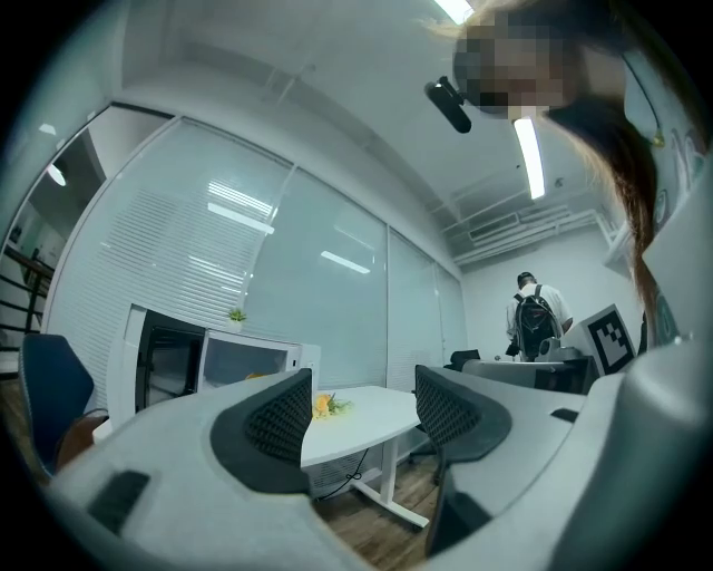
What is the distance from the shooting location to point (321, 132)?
1.454m

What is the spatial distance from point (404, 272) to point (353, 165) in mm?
1337

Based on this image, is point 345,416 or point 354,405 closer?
point 345,416

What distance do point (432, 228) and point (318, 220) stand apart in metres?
2.230

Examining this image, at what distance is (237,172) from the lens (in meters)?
0.840

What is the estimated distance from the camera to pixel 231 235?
2.521ft

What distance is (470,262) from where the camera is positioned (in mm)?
3093

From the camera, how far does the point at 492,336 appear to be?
2.362 meters

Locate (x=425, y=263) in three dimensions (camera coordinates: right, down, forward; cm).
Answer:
(85.1, -29.8, 214.9)

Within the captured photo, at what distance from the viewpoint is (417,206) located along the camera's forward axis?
2.494 meters

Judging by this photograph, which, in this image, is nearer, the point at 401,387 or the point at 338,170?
the point at 401,387

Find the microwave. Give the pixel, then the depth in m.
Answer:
(222, 363), 0.587 m

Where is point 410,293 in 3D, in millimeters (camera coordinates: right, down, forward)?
(518, 81, 1719)

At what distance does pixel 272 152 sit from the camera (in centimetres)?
101.2

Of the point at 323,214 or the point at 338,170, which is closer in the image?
the point at 323,214

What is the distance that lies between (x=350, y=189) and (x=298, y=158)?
0.553 m

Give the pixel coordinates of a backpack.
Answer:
(538, 317)

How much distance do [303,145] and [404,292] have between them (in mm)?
1727

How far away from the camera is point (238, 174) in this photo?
84.3 centimetres
